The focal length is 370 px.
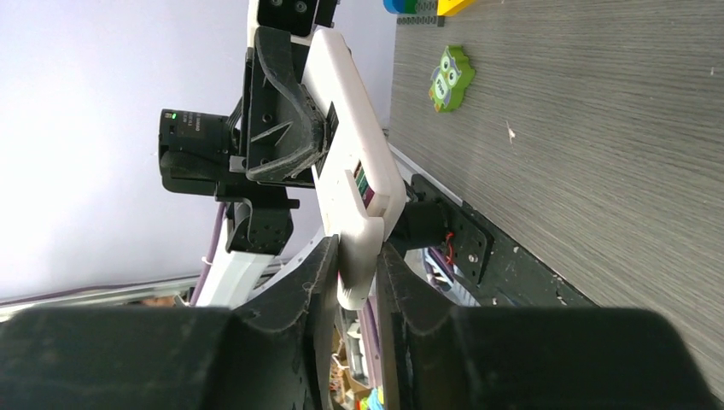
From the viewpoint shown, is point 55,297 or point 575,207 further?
point 55,297

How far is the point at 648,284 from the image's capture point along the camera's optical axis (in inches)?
9.76

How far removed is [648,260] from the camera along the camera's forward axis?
0.808 ft

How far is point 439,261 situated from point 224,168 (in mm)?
322

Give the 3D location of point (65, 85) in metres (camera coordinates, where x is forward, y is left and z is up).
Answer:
(0.560, 0.458, 0.185)

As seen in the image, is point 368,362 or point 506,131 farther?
point 368,362

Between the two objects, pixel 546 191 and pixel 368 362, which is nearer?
pixel 546 191

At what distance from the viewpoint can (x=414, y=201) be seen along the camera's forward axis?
536mm

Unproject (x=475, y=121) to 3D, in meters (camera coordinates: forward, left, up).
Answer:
(0.416, -0.126, 0.095)

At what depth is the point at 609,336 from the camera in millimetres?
33

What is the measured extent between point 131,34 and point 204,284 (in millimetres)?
406

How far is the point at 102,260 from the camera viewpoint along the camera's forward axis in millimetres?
696

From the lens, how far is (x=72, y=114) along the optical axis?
1.898 feet

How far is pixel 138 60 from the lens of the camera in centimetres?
57.3

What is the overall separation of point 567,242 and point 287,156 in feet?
0.82

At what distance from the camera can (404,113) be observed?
23.54 inches

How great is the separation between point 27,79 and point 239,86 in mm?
299

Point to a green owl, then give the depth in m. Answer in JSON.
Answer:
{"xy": [450, 79], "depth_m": 0.425}
